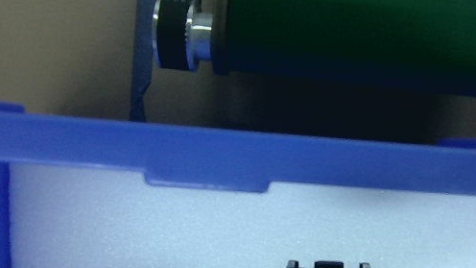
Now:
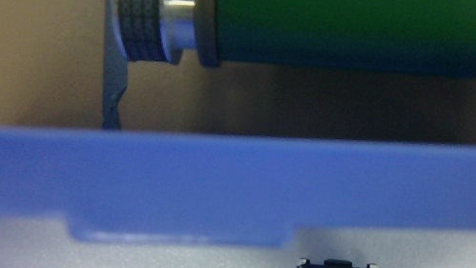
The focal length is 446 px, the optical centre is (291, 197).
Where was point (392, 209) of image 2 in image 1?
[324, 174]
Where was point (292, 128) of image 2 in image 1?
[283, 120]
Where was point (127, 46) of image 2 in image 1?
[160, 58]
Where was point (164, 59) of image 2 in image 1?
[187, 67]
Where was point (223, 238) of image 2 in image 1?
[230, 186]
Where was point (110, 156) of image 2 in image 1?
[170, 138]
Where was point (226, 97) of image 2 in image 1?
[231, 93]
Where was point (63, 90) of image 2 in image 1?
[100, 82]
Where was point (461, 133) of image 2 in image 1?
[418, 129]
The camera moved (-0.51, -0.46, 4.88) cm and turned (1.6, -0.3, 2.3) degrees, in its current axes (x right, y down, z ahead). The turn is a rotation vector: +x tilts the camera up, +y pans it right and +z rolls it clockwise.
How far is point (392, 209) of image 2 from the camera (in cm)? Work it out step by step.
Match in image 1: (324, 174)
Lens distortion: small
With the camera's turn undone = (324, 174) rotated by (-1.6, 0.3, -2.3) degrees = (326, 185)
Disparity in x = 326 - 392 = -66 px
Pixels from centre = 326 - 291 = 35 px
Depth = (focal length × move right - pixels from centre × move ahead) / disparity = (446 × (-0.51) - 35 × 4.88) / (-66) = (-227.46 - 170.8) / (-66) = -398.26 / (-66) = 6.0 cm
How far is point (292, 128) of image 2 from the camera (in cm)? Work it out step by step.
Match in image 1: (283, 120)
Lens distortion: small
With the camera's turn undone = (283, 120) rotated by (-1.6, 0.3, -2.3) degrees = (283, 133)
Disparity in x = 283 - 292 = -9 px, too small to triangulate
Depth by eye ≈ 19.6 cm
